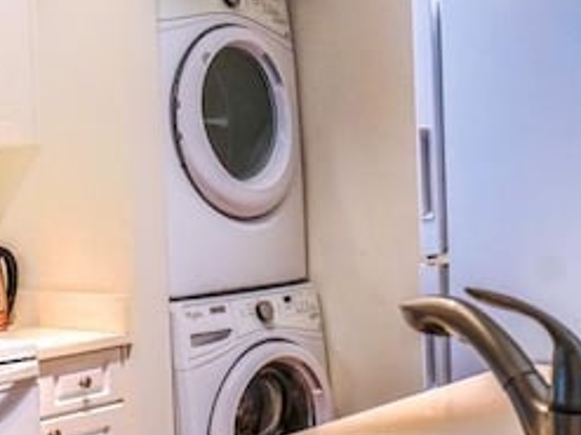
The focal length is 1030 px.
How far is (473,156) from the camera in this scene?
2.26 metres

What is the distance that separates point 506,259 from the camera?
2.21 meters

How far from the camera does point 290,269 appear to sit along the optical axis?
3.59 m

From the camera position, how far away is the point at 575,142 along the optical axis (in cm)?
213

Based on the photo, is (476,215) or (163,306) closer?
(476,215)

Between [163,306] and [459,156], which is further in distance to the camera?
[163,306]

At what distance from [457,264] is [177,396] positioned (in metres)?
1.11

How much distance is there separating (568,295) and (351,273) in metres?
1.50

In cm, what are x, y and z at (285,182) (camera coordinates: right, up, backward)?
(-2, 12, -352)

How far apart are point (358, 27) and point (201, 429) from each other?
1.46 m

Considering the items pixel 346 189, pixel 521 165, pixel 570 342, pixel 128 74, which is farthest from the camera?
pixel 346 189

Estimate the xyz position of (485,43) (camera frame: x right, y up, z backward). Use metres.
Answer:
(0.42, 0.37, -2.24)

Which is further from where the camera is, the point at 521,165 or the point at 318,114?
the point at 318,114

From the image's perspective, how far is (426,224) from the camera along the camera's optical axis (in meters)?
2.44

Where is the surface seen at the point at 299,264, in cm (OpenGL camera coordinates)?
(3, -17, -364)

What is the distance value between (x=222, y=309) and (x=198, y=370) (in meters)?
0.21

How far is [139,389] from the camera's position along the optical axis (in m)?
2.96

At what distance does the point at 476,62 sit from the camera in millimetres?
2253

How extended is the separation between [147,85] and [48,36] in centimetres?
40

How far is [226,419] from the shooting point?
3136 millimetres

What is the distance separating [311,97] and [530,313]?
9.35 feet

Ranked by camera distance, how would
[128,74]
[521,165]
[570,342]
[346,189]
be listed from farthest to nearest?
[346,189]
[128,74]
[521,165]
[570,342]

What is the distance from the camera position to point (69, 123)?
123 inches
